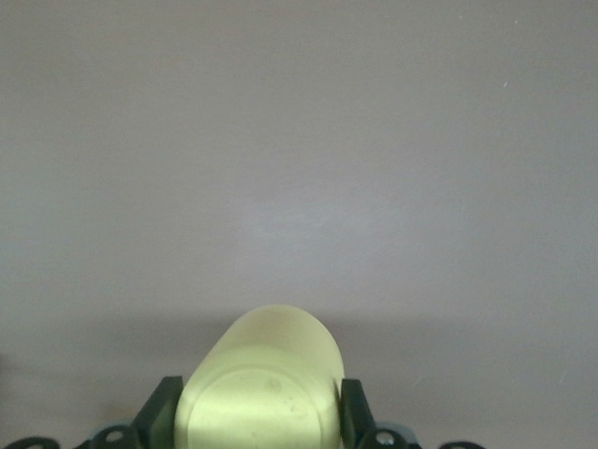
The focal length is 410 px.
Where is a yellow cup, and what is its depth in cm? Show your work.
Position in the image: (257, 421)
Edges: (179, 402), (337, 402)
Span in the image = 337 - 179 = 158 px
Actual span: about 5.2 cm
Depth = focal length * actual span / span in the image = 410 * 5.2 / 158 = 13.5 cm
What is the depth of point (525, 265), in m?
0.312
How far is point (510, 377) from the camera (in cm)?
30.7
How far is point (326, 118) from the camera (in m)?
0.322
